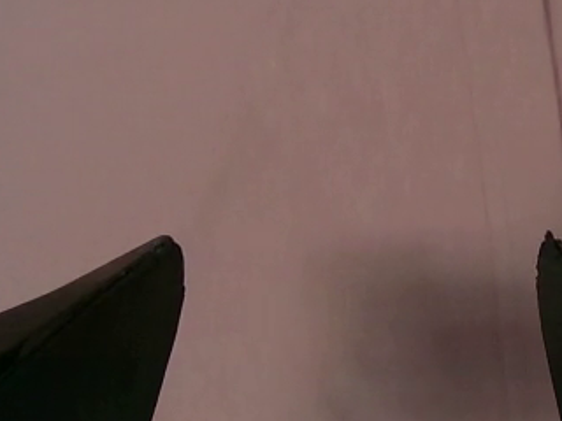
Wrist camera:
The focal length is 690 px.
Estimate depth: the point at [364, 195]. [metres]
0.219 m
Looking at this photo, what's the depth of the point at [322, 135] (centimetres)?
22.4 cm
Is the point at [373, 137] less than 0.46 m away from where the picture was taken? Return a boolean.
true
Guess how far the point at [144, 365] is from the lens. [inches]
5.2 in
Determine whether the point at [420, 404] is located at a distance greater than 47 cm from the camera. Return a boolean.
false
